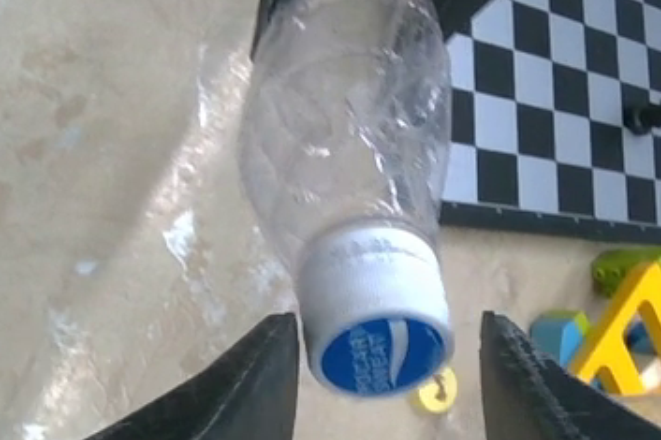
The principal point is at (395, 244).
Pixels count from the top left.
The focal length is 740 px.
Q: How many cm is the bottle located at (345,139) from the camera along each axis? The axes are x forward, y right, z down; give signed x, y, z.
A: (16.6, -1.1, -2.3)
